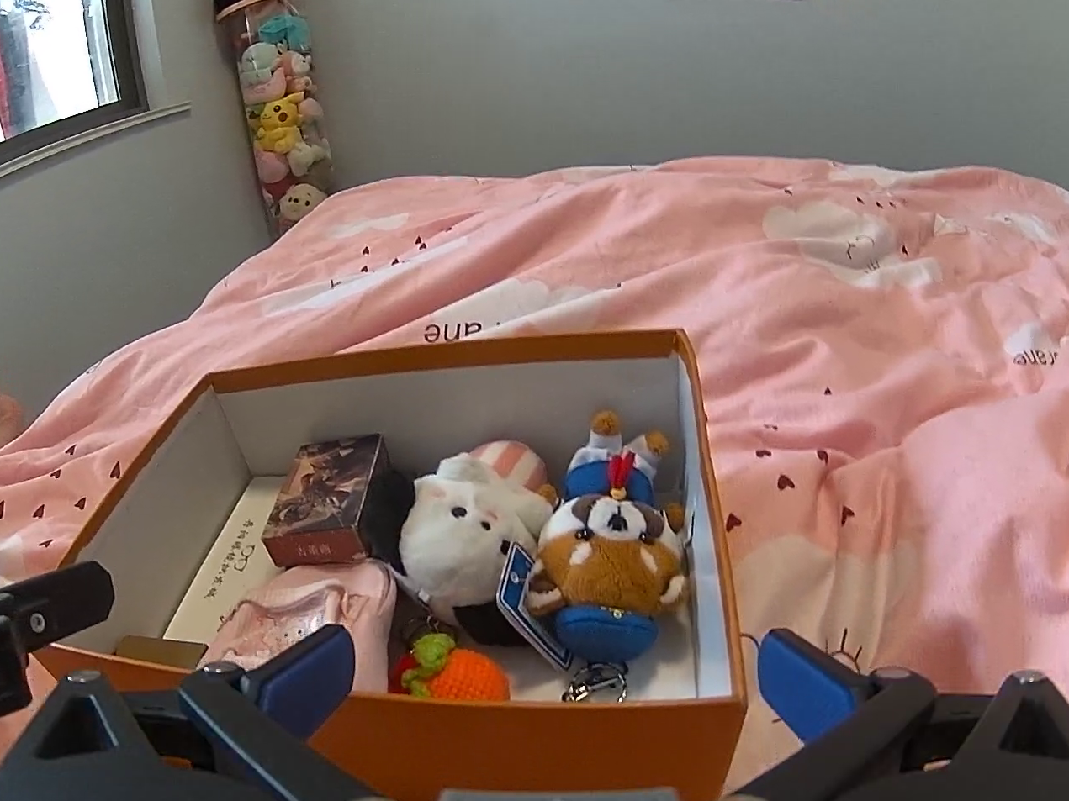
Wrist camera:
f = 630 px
Prompt: If the robot picked up the orange box @ (436, 399) and carried it over to the brown plush dog @ (604, 551), would it move up or down in the image?
Response: down

Prompt: In the frame, is the pink bedcover @ (1024, 449) to the right or to the left of the orange box @ (436, 399)?
Response: right

Prompt: Would getting the pink bedcover @ (1024, 449) to the orange box @ (436, 399) involve moving it closer to the camera or farther from the camera?
Response: farther

Prompt: Relative to the orange box @ (436, 399), is the brown plush dog @ (604, 551) on the left or the right in the image?
Response: right

Prompt: Quick check: is the brown plush dog @ (604, 551) less than 10 cm wide?
Response: yes

